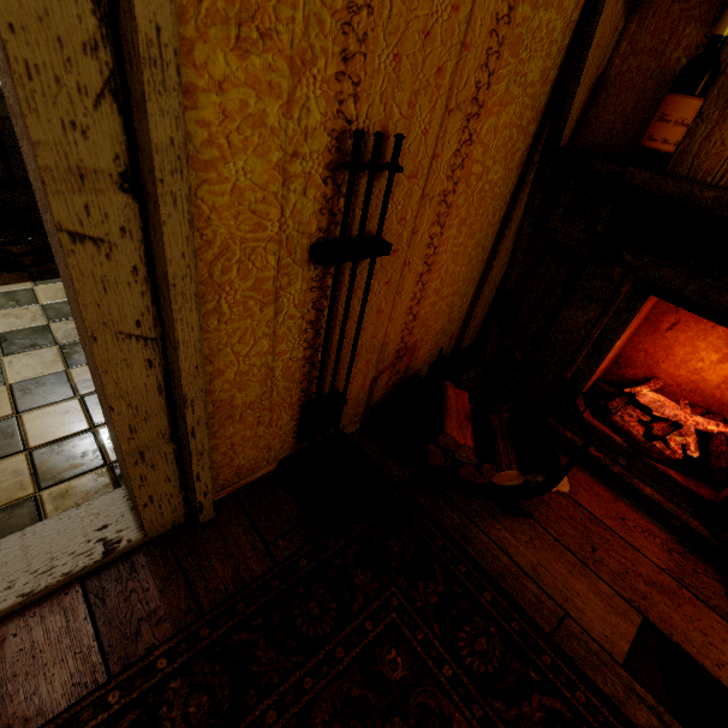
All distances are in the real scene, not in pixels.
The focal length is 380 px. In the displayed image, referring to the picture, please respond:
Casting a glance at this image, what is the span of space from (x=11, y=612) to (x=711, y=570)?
242 cm

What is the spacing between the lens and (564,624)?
1.30 metres

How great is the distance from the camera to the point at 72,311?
0.88 metres

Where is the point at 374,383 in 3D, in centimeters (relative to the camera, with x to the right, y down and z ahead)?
(4, 8, 167)

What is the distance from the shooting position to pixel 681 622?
1383 mm

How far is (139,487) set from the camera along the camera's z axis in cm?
109

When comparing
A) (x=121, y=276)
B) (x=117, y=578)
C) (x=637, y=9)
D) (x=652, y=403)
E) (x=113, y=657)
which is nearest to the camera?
(x=121, y=276)

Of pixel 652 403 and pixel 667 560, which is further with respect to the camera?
pixel 652 403

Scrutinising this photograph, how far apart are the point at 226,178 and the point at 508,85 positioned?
3.08 ft

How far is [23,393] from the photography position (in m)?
1.60

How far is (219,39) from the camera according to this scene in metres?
0.63

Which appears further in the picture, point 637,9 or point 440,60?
point 637,9

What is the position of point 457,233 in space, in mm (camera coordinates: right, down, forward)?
(344, -486, 1426)

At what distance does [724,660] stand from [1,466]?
2560 mm

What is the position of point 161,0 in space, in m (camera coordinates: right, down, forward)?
(-0.28, -0.51, 0.53)

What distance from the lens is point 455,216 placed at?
1.36 metres

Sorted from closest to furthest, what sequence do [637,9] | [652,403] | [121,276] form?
1. [121,276]
2. [637,9]
3. [652,403]

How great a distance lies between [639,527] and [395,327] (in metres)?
1.36

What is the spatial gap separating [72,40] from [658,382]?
8.16 ft

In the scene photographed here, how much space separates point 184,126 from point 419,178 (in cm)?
70

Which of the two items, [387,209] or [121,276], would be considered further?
[387,209]

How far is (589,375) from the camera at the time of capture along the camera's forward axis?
73.7 inches

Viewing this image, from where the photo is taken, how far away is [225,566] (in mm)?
1235
